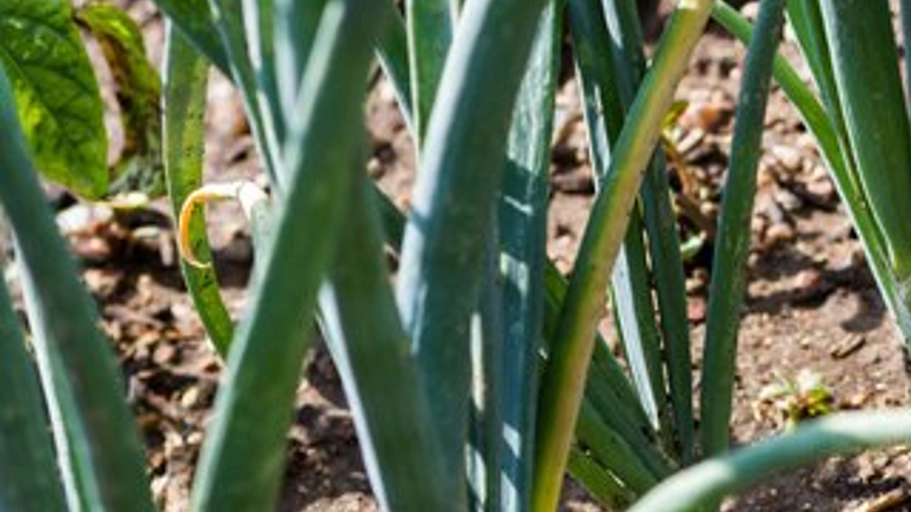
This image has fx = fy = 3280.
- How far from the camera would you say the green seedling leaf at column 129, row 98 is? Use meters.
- 1.184 m
